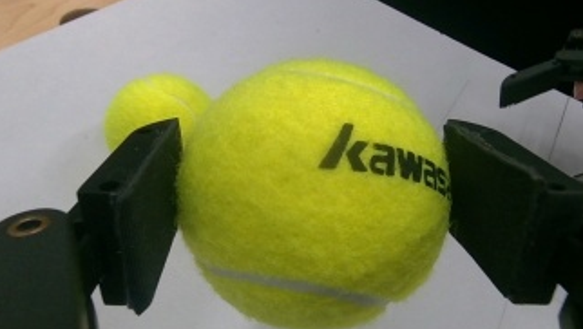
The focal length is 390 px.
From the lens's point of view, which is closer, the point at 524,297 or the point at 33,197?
the point at 524,297

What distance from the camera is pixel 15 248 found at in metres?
0.06

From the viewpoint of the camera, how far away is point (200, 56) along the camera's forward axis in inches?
13.19

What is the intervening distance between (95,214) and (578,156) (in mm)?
408

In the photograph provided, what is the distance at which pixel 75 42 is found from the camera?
316mm

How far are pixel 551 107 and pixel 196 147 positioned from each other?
42.4 cm

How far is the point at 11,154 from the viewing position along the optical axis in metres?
0.24

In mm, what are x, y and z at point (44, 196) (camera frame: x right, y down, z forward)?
(-144, 19, 225)

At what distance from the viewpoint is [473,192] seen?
87 millimetres

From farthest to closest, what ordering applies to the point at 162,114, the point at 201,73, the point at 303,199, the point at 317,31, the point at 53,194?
the point at 317,31 > the point at 201,73 > the point at 53,194 > the point at 162,114 > the point at 303,199

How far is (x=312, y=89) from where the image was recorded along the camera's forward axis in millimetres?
72

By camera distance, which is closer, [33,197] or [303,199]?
[303,199]

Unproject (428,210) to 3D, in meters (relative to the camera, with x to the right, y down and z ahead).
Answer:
(0.024, 0.008, 0.070)

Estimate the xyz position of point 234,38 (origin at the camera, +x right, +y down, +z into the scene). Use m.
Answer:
(-0.052, -0.114, 0.362)

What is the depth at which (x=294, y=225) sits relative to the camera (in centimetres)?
6.3

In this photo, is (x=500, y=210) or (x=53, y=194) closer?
(x=500, y=210)

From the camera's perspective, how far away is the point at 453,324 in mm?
228

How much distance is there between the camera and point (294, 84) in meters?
0.07

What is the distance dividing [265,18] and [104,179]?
1.163ft

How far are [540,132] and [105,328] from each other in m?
0.38

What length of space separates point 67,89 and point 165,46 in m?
0.09

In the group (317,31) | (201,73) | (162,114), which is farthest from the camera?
(317,31)

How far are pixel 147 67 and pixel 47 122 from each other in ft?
0.28
